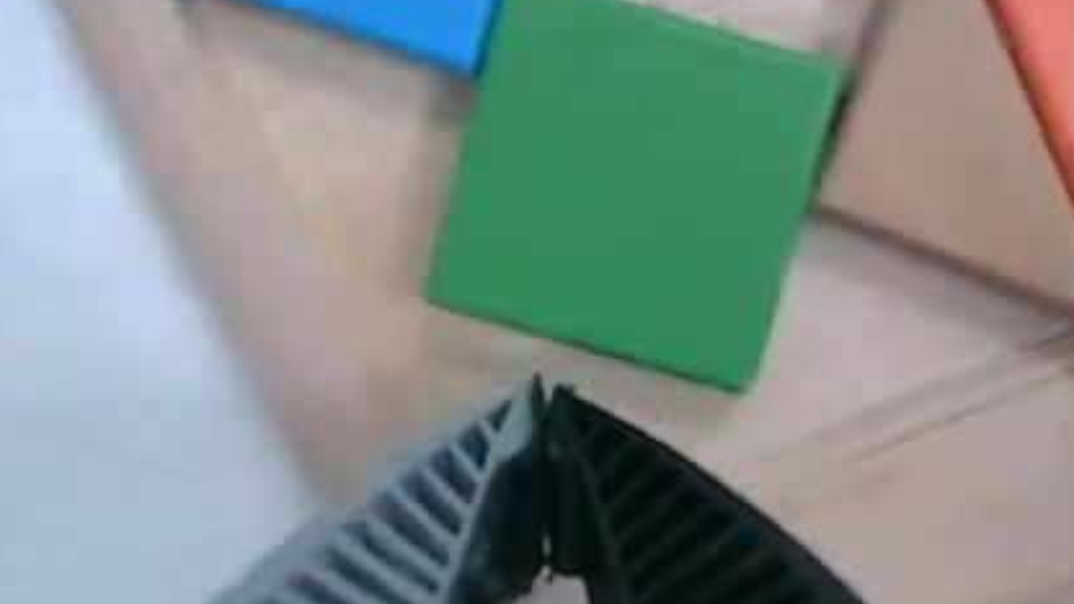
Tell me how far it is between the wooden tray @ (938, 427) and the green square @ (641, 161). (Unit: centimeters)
around 4 centimetres

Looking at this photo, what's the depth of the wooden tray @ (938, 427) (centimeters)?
around 13 centimetres

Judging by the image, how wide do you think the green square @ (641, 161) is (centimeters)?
around 3 centimetres

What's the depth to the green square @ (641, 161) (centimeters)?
around 12 centimetres

